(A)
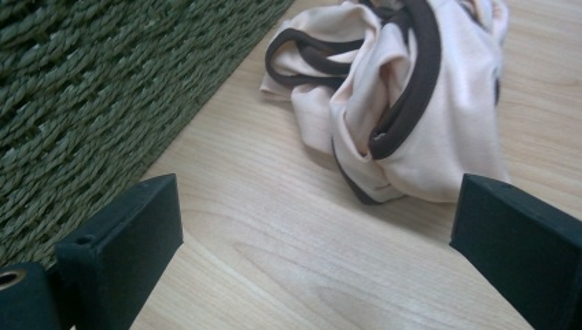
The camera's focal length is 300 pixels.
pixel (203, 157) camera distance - 192 mm.
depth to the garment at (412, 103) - 136 mm.
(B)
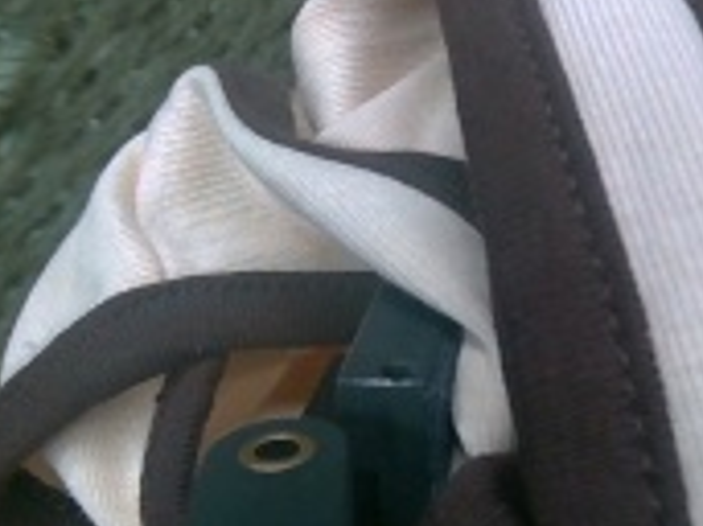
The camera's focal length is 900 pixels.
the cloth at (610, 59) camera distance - 71 mm.
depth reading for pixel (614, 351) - 62 mm.
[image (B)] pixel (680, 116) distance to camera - 67 mm.
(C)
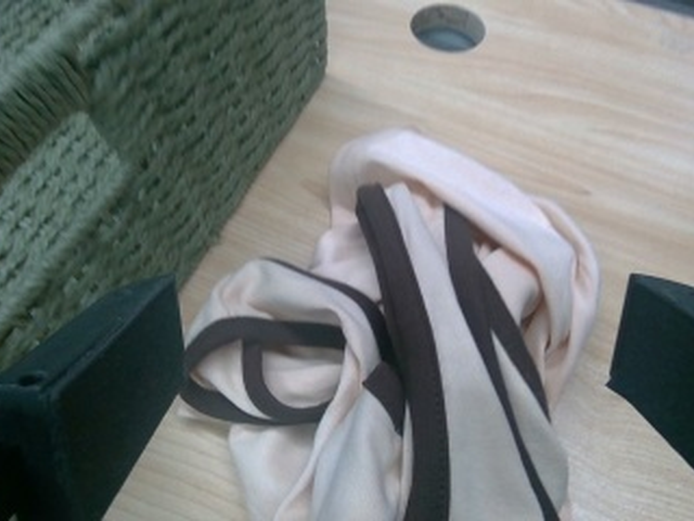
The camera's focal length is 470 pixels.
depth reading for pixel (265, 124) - 236 mm.
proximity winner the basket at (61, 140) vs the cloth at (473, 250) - The basket.
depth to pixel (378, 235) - 168 mm.
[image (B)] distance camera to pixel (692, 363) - 61 mm.
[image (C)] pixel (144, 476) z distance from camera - 184 mm.
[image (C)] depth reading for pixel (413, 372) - 130 mm.
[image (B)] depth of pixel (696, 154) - 66 mm.
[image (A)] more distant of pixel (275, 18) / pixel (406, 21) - Pixel (275, 18).
